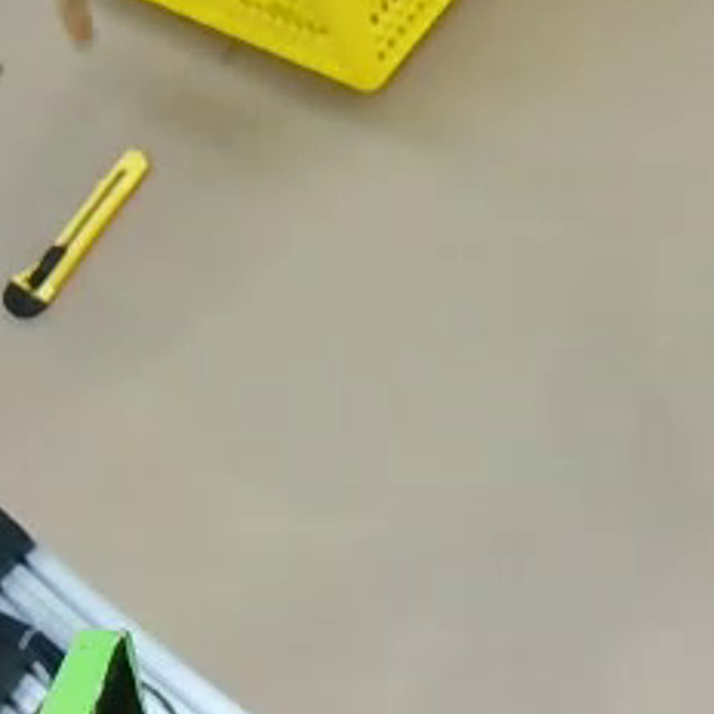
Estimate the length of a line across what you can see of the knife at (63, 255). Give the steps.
Physical size ≈ 14.5 cm
Edges: (11, 315), (147, 161)
Apparent size = sqrt((147 - 11)^2 + (315 - 161)^2) = 205 px
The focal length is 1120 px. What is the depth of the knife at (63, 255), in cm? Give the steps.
Distance = focal length * physical size / apparent size = 1120 * 14.5 / 205 = 79.2 cm
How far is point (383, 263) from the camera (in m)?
0.71
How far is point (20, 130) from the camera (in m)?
0.82
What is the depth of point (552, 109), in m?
0.74
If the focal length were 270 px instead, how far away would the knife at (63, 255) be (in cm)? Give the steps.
Distance = focal length * physical size / apparent size = 270 * 14.5 / 205 = 19.1 cm
